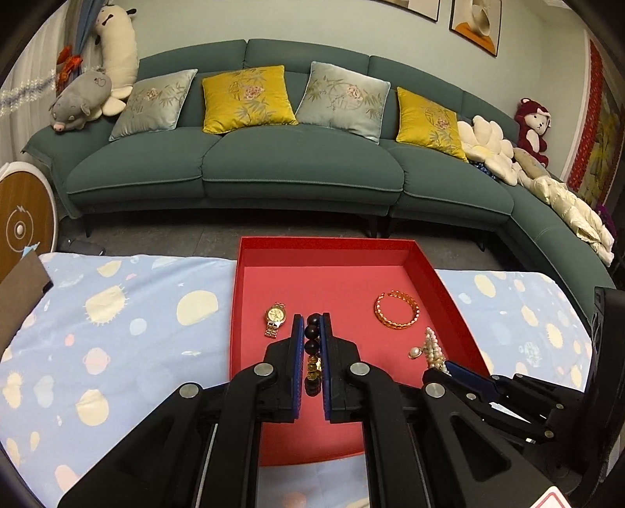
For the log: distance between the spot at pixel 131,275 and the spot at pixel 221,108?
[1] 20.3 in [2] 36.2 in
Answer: 2
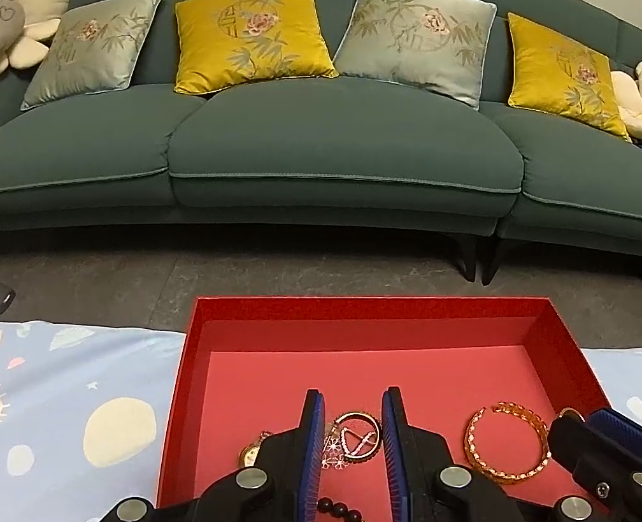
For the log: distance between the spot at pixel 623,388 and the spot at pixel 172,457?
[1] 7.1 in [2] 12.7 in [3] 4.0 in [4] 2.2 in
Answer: 2
